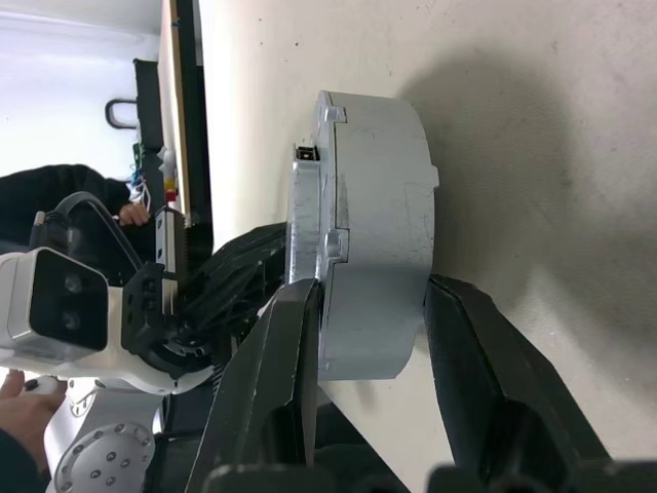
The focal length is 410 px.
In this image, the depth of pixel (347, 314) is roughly 3.8 inches.
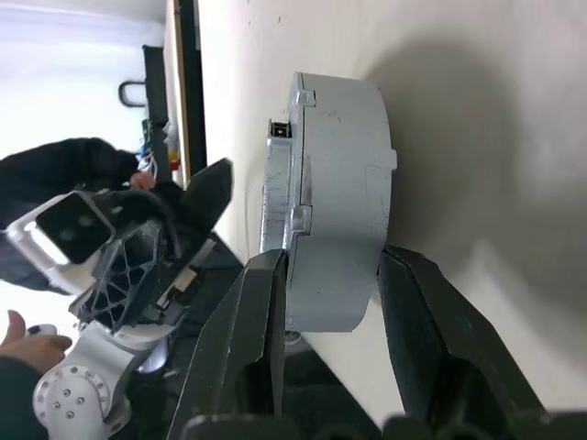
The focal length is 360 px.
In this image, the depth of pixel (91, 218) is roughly 8.6 inches.
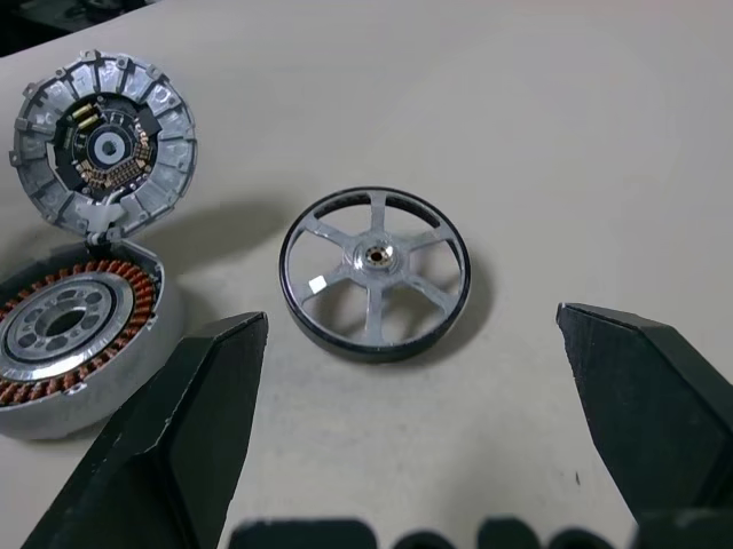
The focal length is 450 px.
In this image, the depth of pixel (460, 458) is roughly 6.4 inches.
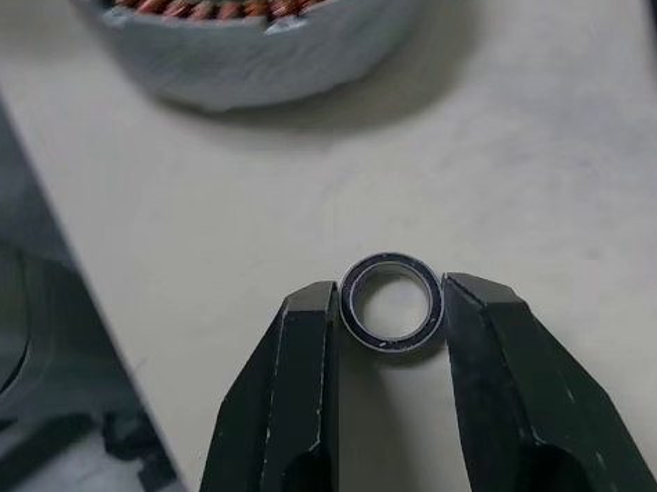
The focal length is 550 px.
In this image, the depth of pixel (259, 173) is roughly 4.9 inches.
